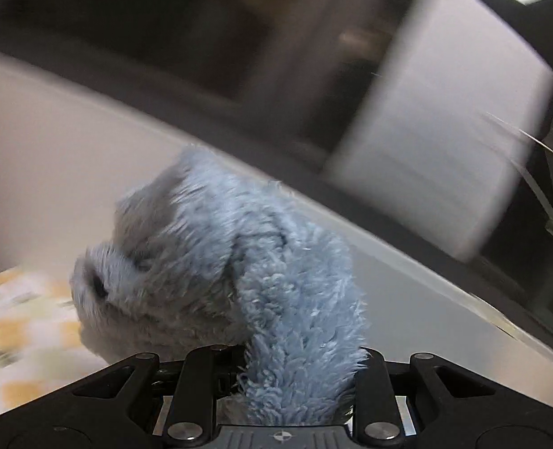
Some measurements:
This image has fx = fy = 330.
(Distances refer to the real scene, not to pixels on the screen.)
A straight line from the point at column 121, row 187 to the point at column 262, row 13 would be 0.38 metres long.
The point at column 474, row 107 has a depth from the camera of 0.50 metres.
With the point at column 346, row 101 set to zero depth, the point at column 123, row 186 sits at -0.11 metres.
